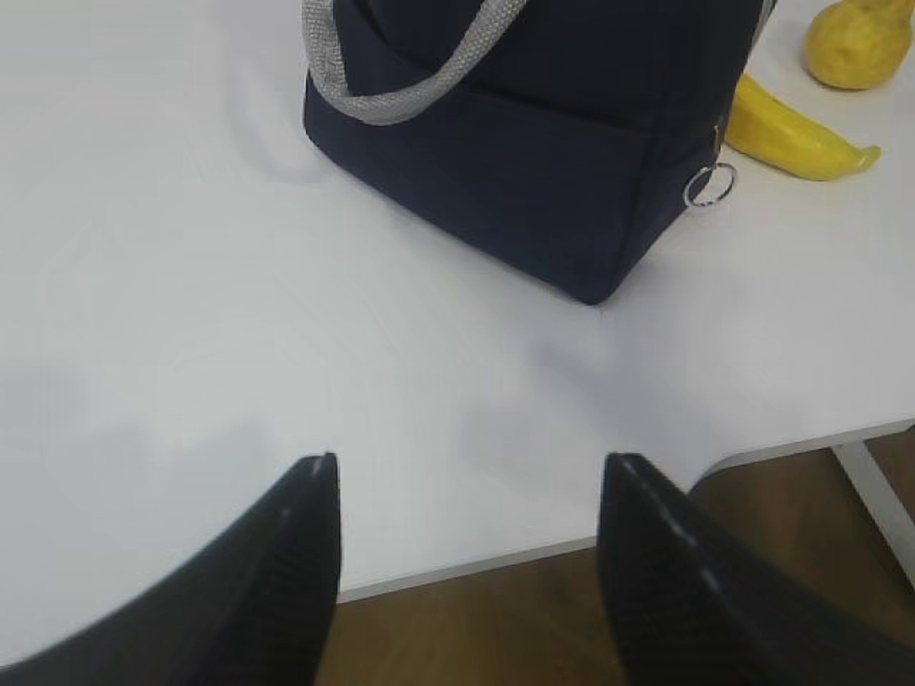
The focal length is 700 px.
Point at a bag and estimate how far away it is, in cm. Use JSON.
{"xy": [543, 156], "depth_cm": 30.4}
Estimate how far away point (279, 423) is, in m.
0.30
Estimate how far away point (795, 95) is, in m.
0.49
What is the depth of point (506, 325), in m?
0.35
